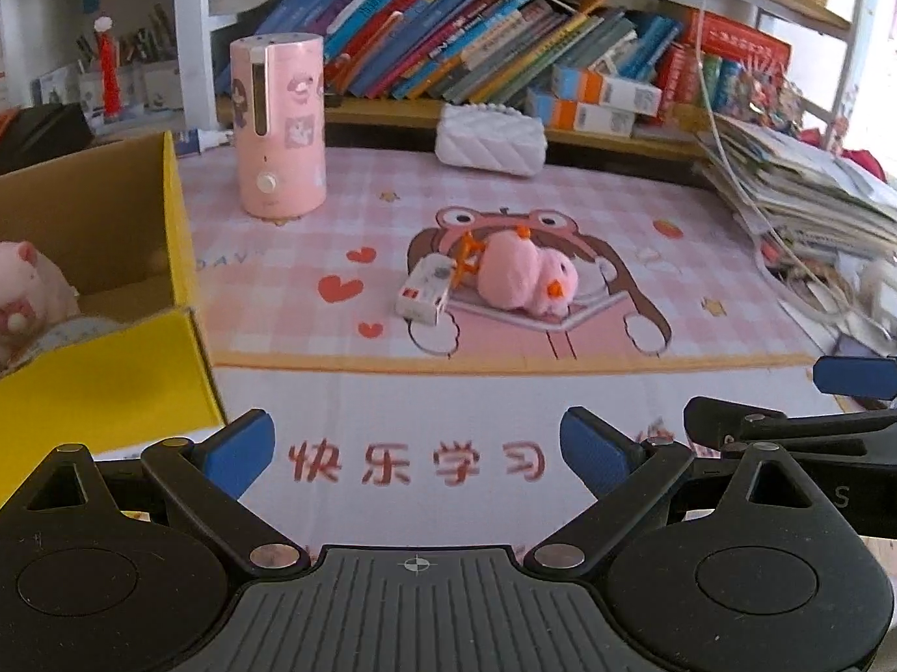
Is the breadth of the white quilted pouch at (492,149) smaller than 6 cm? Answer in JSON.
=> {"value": false}
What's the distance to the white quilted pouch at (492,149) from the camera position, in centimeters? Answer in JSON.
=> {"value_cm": 51.2}
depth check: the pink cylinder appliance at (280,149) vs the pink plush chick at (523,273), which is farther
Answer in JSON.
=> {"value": "pink cylinder appliance"}
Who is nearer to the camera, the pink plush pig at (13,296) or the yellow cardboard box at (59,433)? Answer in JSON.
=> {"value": "yellow cardboard box"}
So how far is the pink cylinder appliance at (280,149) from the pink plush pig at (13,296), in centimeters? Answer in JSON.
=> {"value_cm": 24.8}
